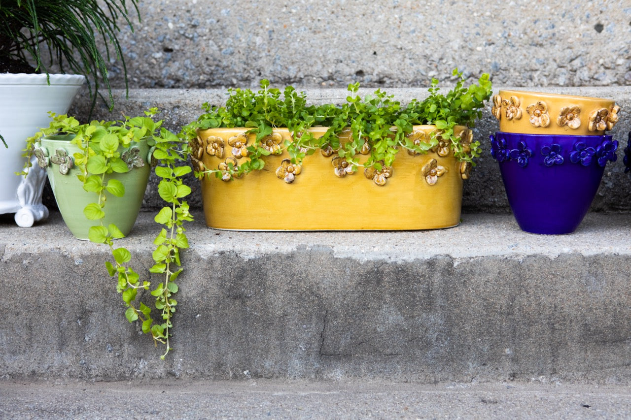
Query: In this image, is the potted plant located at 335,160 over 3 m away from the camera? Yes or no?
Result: No.
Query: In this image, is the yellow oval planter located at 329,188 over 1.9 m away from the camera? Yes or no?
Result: No.
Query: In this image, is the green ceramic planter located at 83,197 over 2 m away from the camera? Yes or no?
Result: No.
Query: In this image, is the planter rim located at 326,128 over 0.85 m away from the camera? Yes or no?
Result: Yes.
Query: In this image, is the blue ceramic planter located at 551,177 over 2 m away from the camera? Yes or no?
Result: No.
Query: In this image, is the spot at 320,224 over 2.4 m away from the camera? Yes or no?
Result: No.
